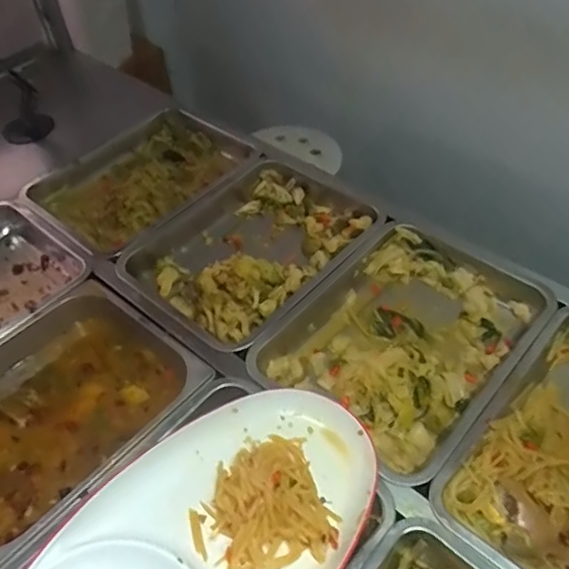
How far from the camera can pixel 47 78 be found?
1.172 metres

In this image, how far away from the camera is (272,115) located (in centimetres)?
196.3

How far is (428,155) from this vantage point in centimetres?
217.6

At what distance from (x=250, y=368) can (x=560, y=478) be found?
36.9 cm

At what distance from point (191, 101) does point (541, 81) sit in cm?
121.0

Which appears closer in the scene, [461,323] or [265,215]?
[461,323]

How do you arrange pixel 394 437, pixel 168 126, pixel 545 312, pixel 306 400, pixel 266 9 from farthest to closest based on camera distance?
1. pixel 266 9
2. pixel 168 126
3. pixel 545 312
4. pixel 394 437
5. pixel 306 400

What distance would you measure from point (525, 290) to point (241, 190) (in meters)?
0.465

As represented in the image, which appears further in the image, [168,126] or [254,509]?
[168,126]

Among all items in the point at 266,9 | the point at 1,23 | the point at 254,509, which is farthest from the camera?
the point at 266,9

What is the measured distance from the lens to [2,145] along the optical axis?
1.088 metres

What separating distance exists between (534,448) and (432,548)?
0.172 metres

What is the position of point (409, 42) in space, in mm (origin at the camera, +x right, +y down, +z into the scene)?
(421, -819, 1945)

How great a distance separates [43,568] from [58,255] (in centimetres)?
58.8

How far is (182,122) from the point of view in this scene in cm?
108.4

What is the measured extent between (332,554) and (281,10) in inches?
69.80

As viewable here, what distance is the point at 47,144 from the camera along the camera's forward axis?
1089mm

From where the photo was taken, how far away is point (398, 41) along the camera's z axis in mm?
1960

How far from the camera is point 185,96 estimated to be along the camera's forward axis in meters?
1.949

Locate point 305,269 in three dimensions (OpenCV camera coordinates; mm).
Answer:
(31, -22, 834)

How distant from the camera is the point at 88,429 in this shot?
2.287 ft

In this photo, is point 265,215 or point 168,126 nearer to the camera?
point 265,215

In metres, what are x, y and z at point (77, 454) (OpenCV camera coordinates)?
(-0.243, 0.199, 0.675)
